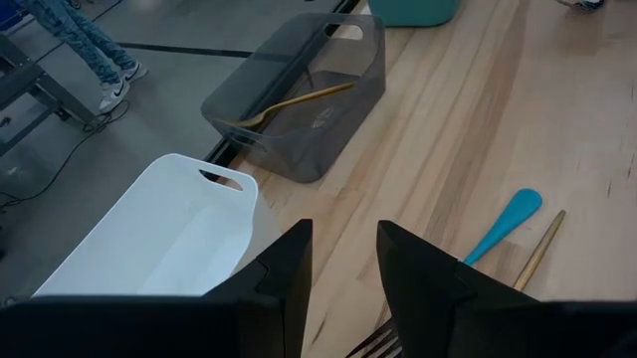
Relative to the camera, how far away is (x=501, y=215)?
0.868ft

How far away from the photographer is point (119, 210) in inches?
11.37

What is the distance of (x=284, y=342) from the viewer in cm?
6.2

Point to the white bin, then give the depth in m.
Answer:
[159, 239], 0.331 m

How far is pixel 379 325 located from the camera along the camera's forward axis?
9.60 inches

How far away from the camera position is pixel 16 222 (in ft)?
6.206

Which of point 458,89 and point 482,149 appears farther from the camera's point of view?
point 458,89

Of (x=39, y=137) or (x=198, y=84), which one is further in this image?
(x=39, y=137)

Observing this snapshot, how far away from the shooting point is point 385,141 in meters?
0.350

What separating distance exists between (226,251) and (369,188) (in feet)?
0.512

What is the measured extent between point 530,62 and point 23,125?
2.977 m

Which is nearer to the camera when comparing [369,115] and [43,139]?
[369,115]

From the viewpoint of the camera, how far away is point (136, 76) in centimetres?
261.3

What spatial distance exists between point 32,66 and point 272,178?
2.358 m

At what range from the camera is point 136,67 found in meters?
2.611

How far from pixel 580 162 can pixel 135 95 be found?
278.2 centimetres

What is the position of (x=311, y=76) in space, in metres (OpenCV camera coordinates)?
(-0.014, -0.151, 0.461)

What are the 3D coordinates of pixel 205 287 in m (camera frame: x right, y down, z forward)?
(-0.109, 0.100, 0.304)
